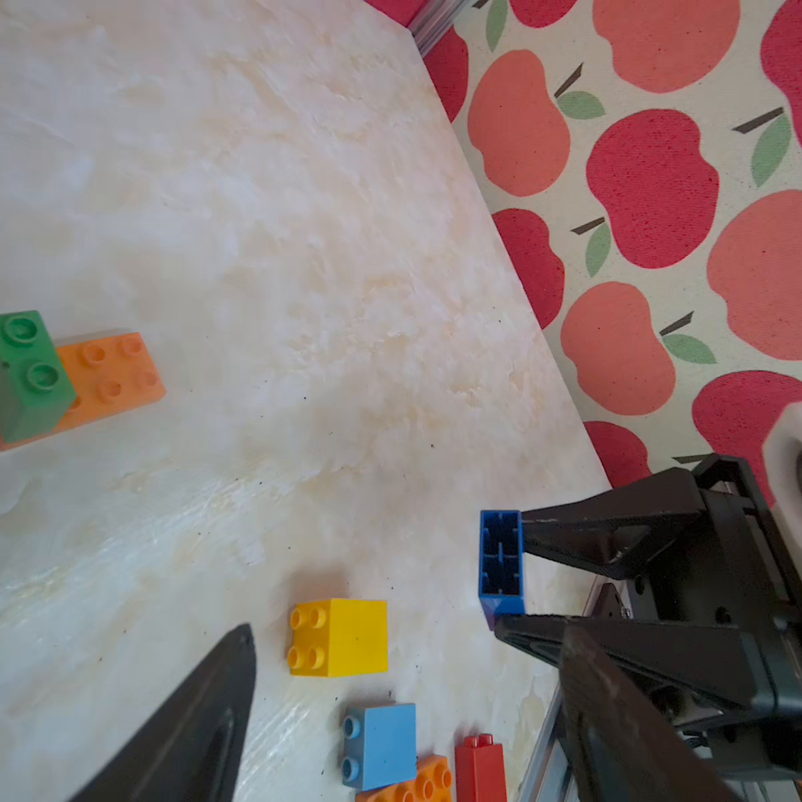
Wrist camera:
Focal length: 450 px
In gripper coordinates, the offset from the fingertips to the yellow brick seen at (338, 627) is 1.3 in left, 4.2 in down and 3.3 in forward.
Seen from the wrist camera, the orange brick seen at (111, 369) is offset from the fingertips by 5.1 in left.
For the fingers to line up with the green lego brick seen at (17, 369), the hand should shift 5.0 in left.
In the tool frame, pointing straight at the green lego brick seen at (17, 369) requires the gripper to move up.
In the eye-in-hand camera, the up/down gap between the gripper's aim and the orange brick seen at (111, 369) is 0.3 in up.
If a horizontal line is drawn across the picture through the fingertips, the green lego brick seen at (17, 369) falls above it.
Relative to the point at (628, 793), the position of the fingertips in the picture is higher.
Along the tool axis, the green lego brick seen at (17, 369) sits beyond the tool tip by 2.8 in.
